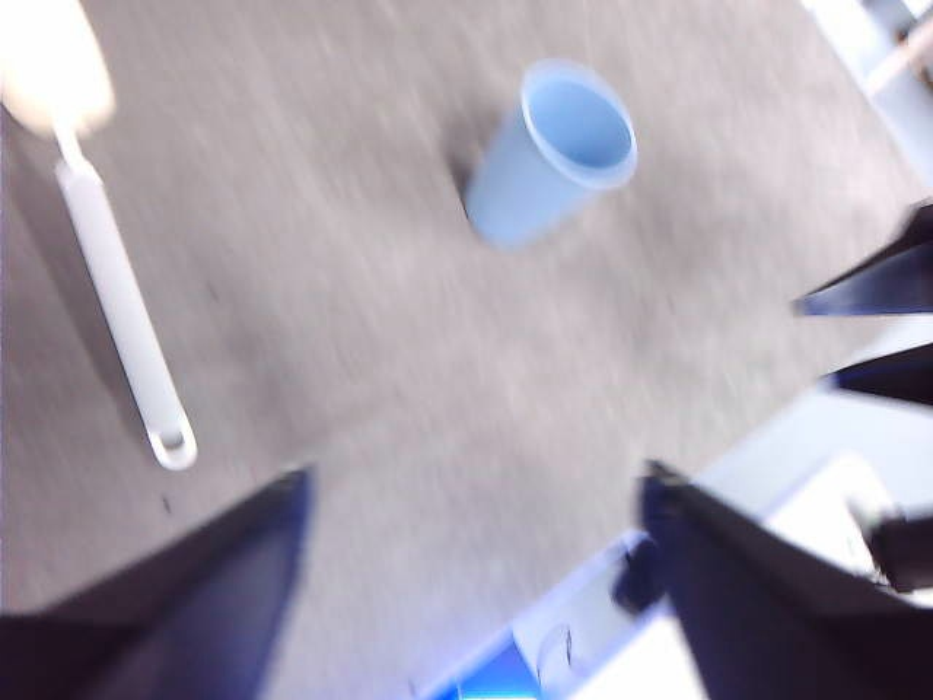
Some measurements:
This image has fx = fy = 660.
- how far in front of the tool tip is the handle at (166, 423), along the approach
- It's 195mm.
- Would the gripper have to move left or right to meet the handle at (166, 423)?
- Left, no doubt.
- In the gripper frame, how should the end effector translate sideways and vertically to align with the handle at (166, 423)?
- You'd move 157mm to the left and 80mm down.
